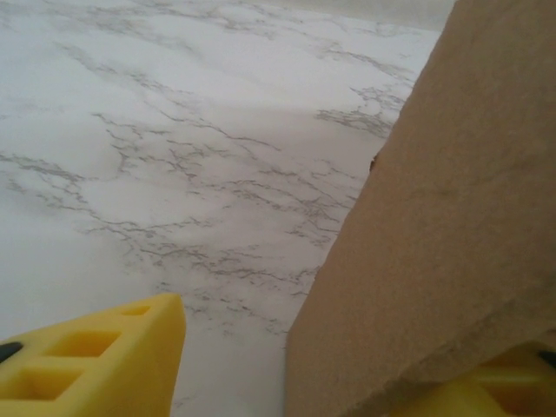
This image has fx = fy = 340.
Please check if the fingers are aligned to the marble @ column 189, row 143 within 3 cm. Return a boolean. false
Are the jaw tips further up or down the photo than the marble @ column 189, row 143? down
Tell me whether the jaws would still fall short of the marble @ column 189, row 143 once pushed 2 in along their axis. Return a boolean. true
